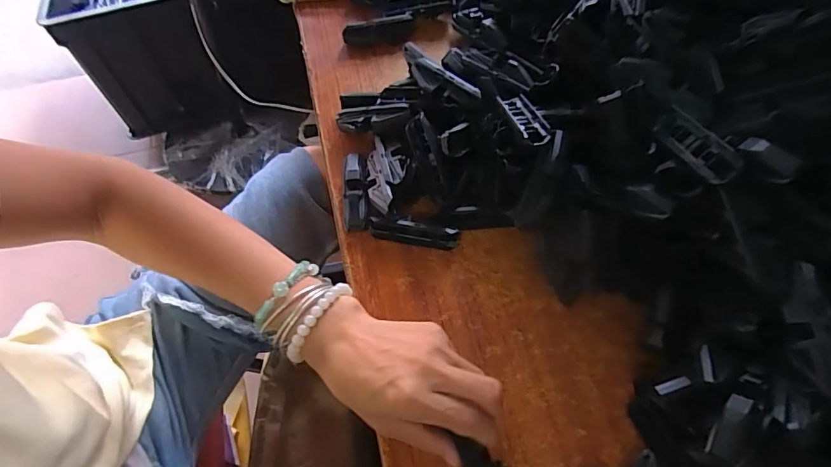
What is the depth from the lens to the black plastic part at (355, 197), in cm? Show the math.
Edges: (355, 153), (355, 231)
Physical span across the line of sight ~ 6.7 cm
Span in the image = 231 - 153 = 78 px
Focal length ~ 480 px
Distance from the camera = focal length * physical span / span in the image = 480 * 6.7 / 78 = 41.2 cm
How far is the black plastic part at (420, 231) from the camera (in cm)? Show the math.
Edges: (369, 223), (459, 240)
Physical span across the line of sight ~ 7.4 cm
Span in the image = sqrt((459 - 369)**2 + (240 - 223)**2) = 92 px
Distance from the camera = focal length * physical span / span in the image = 480 * 7.4 / 92 = 38.6 cm
